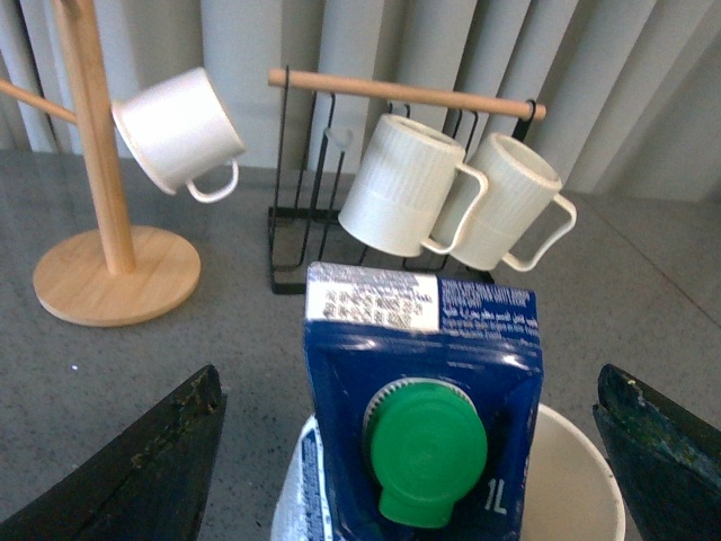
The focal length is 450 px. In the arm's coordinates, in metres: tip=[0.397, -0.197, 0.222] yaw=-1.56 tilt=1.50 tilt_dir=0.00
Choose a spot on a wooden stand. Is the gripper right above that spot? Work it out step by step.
Wooden stand: at (114, 275)
Where the gripper would land: (391, 395)
Gap right in the picture ≈ -0.180 m
Gap up in the picture ≈ 0.236 m
Picture right, in the arm's axes = (cos(yaw), sin(yaw)) = (cos(-1.56), sin(-1.56)) = (0.011, -1.000)
Picture up, in the arm's axes = (-sin(yaw), cos(yaw)) = (1.000, 0.011)
Move = gap right * picture right + gap up * picture up = -0.180 * (0.011, -1.000) + 0.236 * (1.000, 0.011) = (0.234, 0.183) m
New position = tip + move = (0.397, -0.197) + (0.234, 0.183) = (0.631, -0.014) m
Length of the move = sqrt(0.234^2 + 0.183^2) = 0.297 m
Lined up (within 0.02 m)? 0.297 >= 0.02, so no
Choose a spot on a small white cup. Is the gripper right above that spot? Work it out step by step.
Small white cup: at (524, 183)
Where the gripper would land: (391, 395)
Gap right in the picture ≈ 0.131 m
Gap up in the picture ≈ 0.263 m
Picture right, in the arm's axes = (cos(yaw), sin(yaw)) = (cos(-1.56), sin(-1.56)) = (0.011, -1.000)
Picture up, in the arm's axes = (-sin(yaw), cos(yaw)) = (1.000, 0.011)
Move = gap right * picture right + gap up * picture up = 0.131 * (0.011, -1.000) + 0.263 * (1.000, 0.011) = (0.264, -0.128) m
New position = tip + move = (0.397, -0.197) + (0.264, -0.128) = (0.661, -0.325) m
Length of the move = sqrt(0.264^2 + (-0.128)^2) = 0.293 m
Lined up (within 0.02 m)? 0.293 >= 0.02, so no
